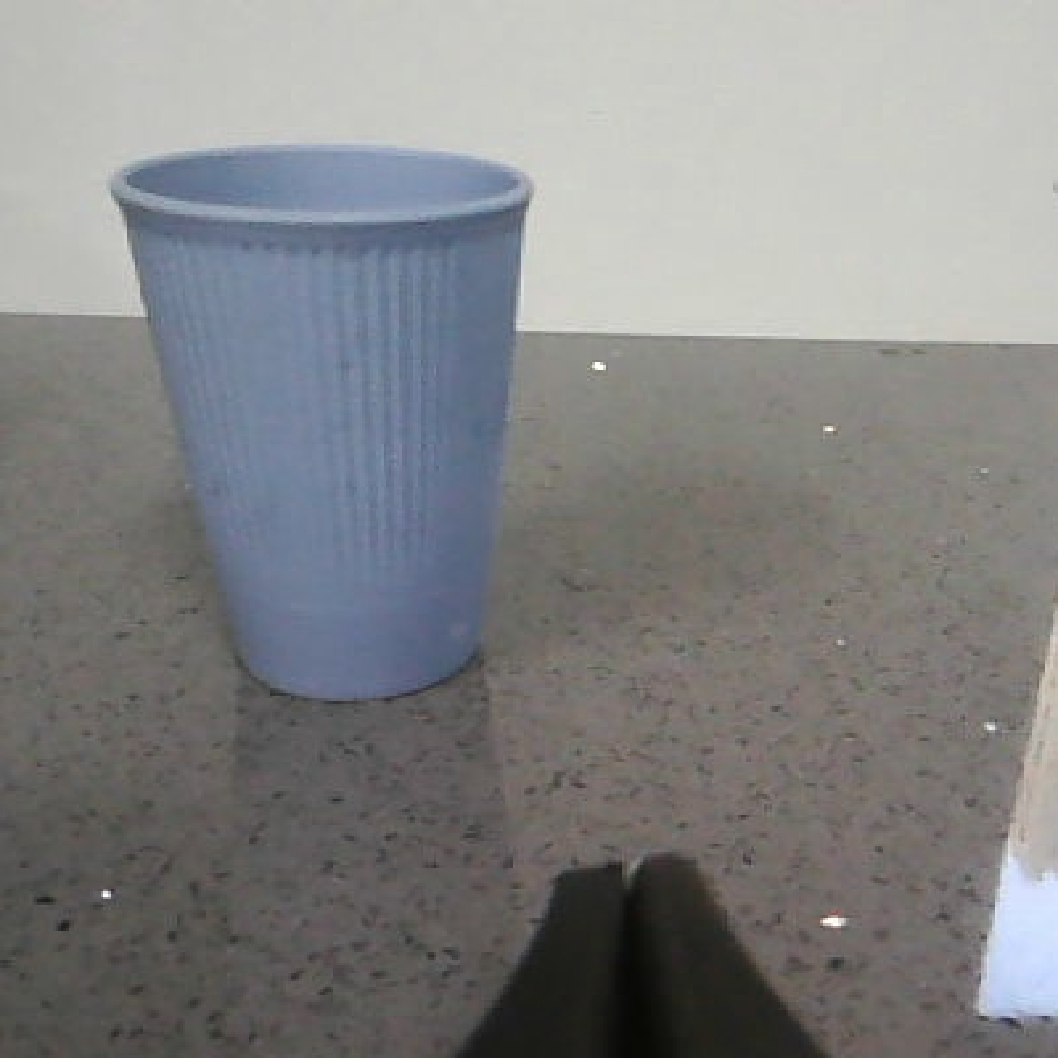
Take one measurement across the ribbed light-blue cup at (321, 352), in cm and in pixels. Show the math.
Actual size ≈ 12.7 cm
Opposite edges: (321, 146), (321, 696)
Apparent size = 696 − 146 = 550 px
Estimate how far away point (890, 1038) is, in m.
0.206
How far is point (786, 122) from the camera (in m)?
0.532
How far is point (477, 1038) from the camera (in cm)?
8.4
